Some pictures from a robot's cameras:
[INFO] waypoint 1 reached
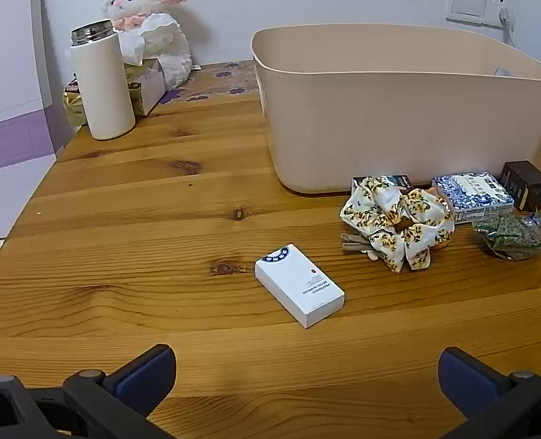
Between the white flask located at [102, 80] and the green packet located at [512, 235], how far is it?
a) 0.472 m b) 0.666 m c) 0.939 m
a
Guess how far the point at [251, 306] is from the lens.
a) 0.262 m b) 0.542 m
a
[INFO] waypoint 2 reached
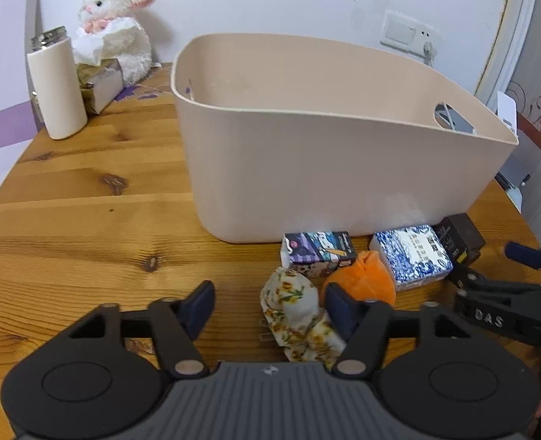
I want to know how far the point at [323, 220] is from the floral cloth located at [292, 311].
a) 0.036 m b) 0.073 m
b
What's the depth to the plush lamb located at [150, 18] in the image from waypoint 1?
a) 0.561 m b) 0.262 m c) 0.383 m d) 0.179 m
a
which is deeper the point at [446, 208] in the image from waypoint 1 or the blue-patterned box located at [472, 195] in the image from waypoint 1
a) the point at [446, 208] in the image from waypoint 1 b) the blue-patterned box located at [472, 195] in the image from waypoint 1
b
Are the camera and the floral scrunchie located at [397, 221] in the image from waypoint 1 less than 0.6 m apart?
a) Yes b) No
a
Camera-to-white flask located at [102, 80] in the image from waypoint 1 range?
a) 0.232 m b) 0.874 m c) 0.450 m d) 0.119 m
c
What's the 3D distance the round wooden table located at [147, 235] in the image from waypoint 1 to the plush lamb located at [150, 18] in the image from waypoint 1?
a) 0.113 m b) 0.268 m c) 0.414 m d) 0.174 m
c
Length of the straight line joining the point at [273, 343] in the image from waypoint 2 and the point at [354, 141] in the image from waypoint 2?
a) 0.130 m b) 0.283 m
a
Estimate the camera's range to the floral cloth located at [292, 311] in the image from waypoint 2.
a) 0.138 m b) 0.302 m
a
